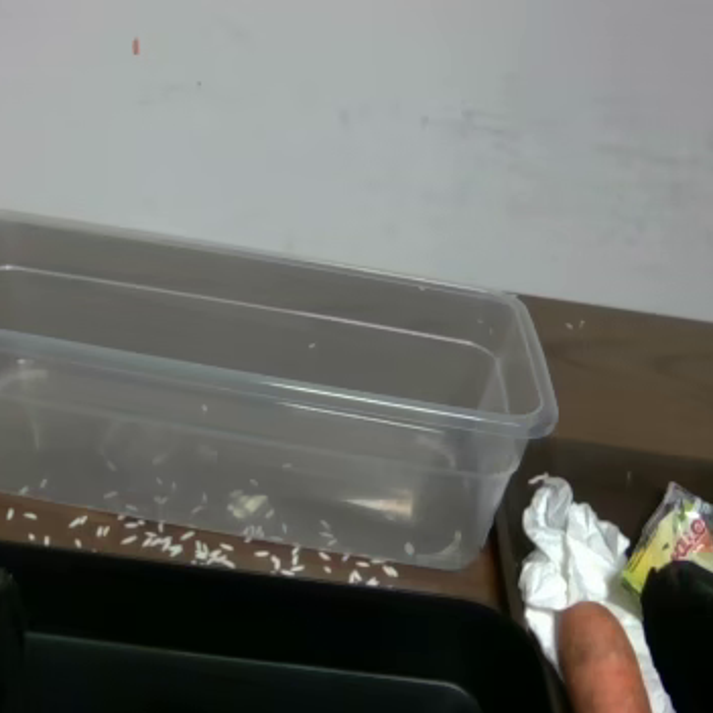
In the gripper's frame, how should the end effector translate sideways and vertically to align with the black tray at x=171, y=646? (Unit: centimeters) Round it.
6 cm left and 14 cm down
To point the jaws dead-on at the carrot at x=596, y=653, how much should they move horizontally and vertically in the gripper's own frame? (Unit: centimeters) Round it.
10 cm right and 14 cm down
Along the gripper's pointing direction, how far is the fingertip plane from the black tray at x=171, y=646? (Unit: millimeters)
Approximately 114 mm
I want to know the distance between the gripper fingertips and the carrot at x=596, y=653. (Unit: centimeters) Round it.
Approximately 20 cm
